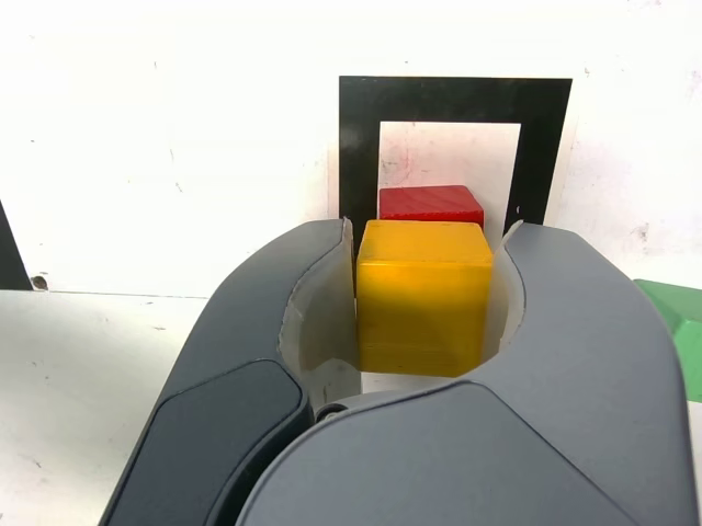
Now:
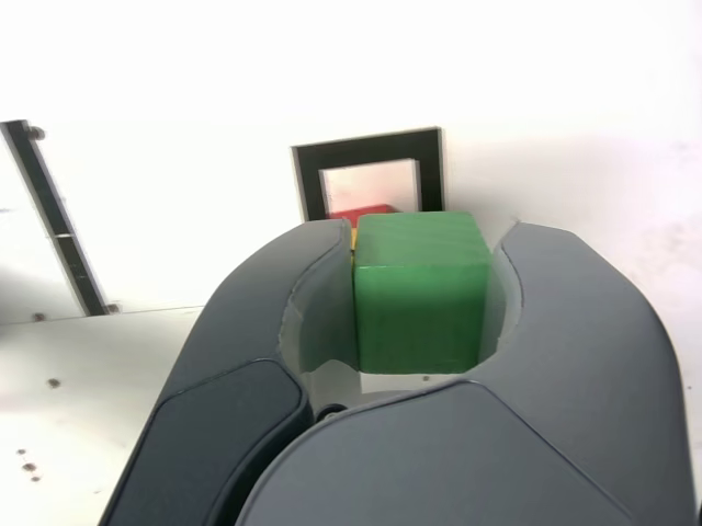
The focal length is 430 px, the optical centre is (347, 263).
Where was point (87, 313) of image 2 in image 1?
[0, 286]
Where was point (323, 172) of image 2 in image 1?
[382, 127]
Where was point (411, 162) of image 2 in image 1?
[515, 128]
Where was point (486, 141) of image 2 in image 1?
[630, 114]
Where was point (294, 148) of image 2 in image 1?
[345, 80]
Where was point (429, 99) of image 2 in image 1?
[565, 33]
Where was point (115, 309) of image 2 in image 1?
[43, 284]
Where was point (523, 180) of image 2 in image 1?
[667, 179]
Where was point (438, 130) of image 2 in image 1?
[566, 84]
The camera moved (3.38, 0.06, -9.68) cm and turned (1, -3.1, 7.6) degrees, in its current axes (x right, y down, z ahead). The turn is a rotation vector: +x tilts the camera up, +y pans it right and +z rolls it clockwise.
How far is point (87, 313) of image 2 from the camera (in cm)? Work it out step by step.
Same point in image 1: (0, 286)
Lens distortion: small
Without the rotation = (0, 286) rotated by (-1, 3.1, -7.6) degrees = (42, 335)
Disparity in x = 42 - 87 = -45 px
Pixels from centre = 42 - 347 = -305 px
Depth = (focal length * move right - pixels from centre * move ahead) / disparity = (430 * 3.38 - (-305) * (-9.68)) / (-45) = (1453.4 - 2952.4) / (-45) = -1499 / (-45) = 33.3 cm
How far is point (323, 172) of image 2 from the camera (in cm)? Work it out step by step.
Same point in image 1: (382, 127)
Lens distortion: small
Without the rotation = (382, 127) rotated by (-1, 3.1, -7.6) degrees = (387, 130)
Disparity in x = 387 - 323 = 64 px
Pixels from centre = 387 - 347 = 40 px
Depth = (focal length * move right - pixels from centre * move ahead) / disparity = (430 * 3.38 - 40 * (-9.68)) / 64 = (1453.4 - (-387.2)) / 64 = 1840.6 / 64 = 28.8 cm
